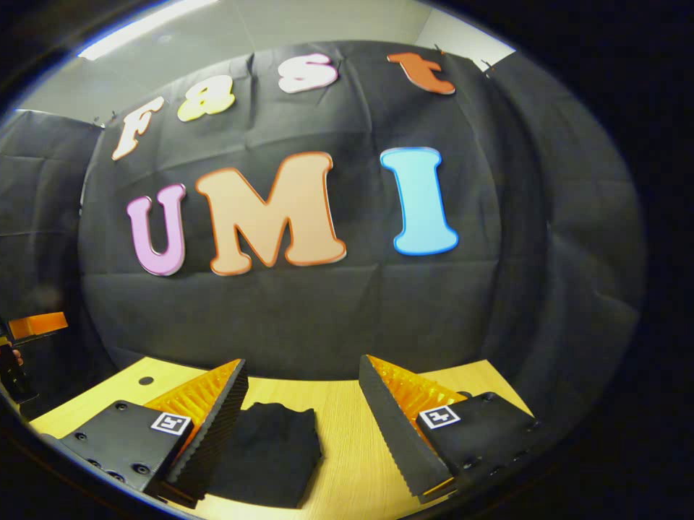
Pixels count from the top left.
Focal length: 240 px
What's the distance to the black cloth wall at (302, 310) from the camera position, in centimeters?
Looks like 53.2 centimeters.
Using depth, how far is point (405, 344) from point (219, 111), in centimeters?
That's roughly 86.9 centimeters.
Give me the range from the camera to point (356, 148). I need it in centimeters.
About 51.9 centimeters from the camera.
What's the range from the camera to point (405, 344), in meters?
Maybe 0.556 meters.
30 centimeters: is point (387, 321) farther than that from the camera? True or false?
True
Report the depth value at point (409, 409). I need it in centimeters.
That's 8.7 centimeters.
